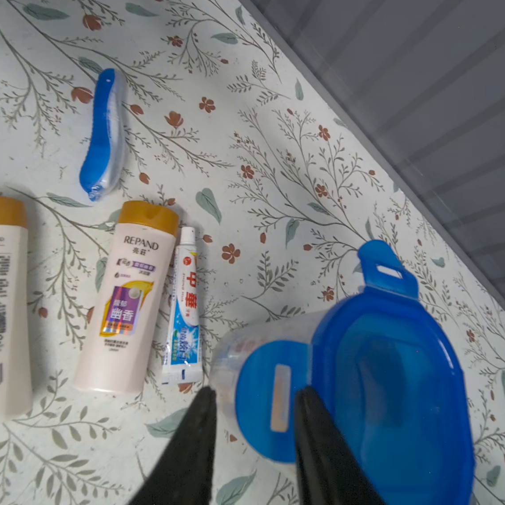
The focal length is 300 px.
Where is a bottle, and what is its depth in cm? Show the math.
Position in the image: (120, 332)
Edge pixels: (99, 292), (158, 307)
Span in pixels = √((158 − 99)² + (307 − 292)²) = 61 px
Real span ≈ 3.8 cm
Distance = focal length × real span ÷ span in pixels = 300 × 3.8 ÷ 61 = 18.7 cm
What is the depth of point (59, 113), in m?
0.232
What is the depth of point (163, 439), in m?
0.202
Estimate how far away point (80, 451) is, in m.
0.181
